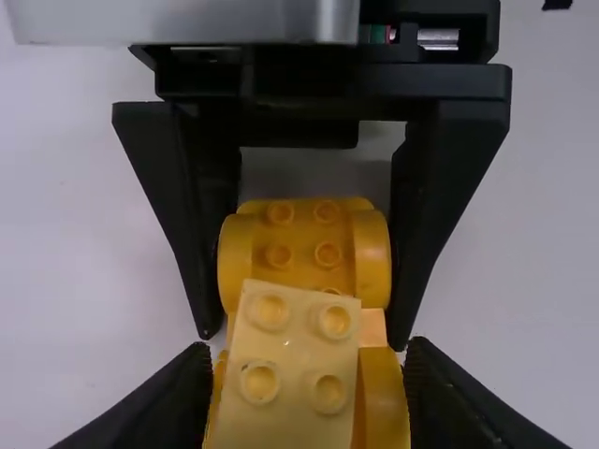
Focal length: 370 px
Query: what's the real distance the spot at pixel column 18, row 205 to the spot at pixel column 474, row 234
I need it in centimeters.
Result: They're about 20 centimeters apart.
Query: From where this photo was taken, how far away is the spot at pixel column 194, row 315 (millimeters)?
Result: Maybe 126 millimeters.
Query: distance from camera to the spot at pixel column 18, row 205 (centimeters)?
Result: 16 centimeters or so.
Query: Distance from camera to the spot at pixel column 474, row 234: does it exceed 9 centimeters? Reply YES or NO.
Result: YES
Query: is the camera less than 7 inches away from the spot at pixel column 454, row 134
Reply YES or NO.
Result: YES
